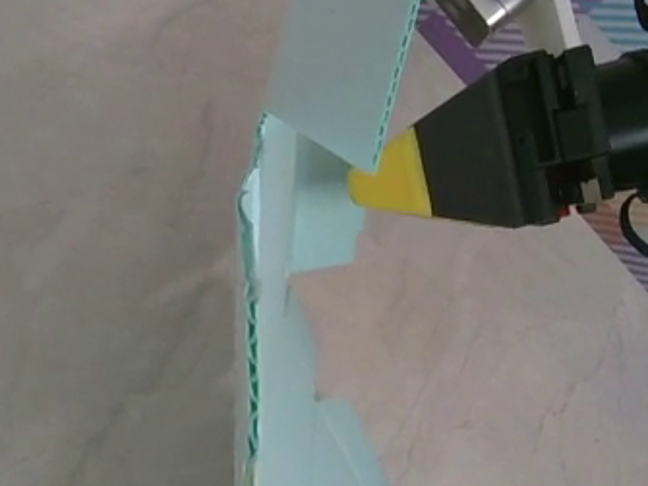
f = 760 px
* **camera proximity the spot at pixel (62, 124) vs the spot at pixel (503, 103):** spot at pixel (503, 103)
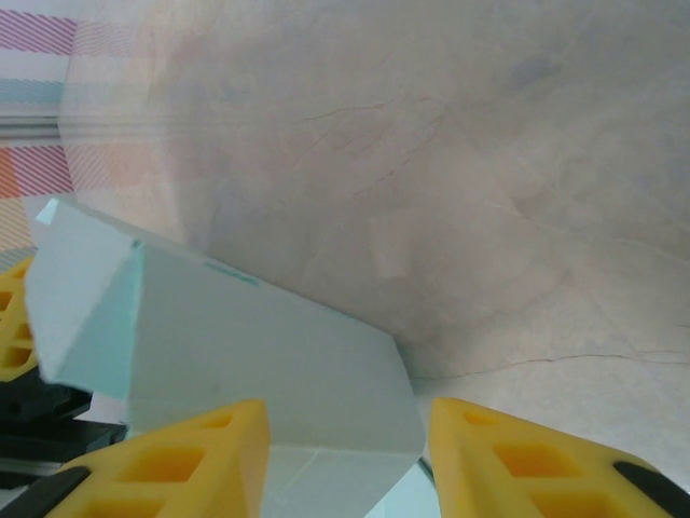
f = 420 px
* **camera proximity the spot at pixel (482, 202) vs the spot at pixel (293, 78):** spot at pixel (482, 202)
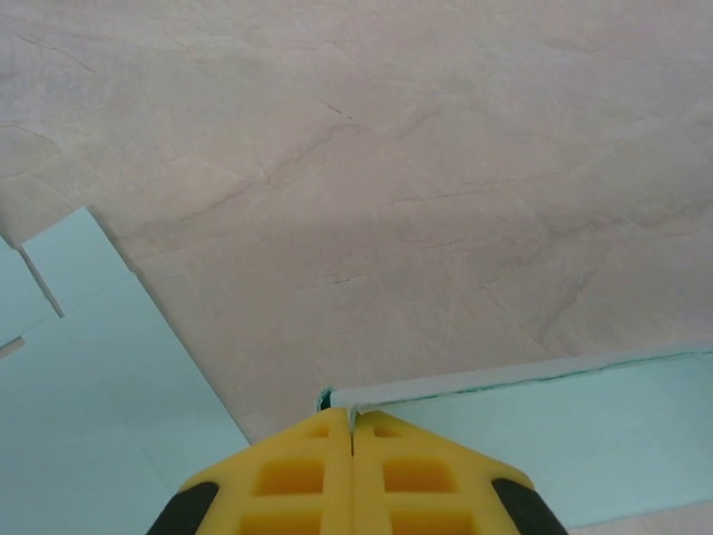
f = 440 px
* **camera proximity the spot at pixel (566, 140) vs the spot at pixel (301, 503):** spot at pixel (301, 503)
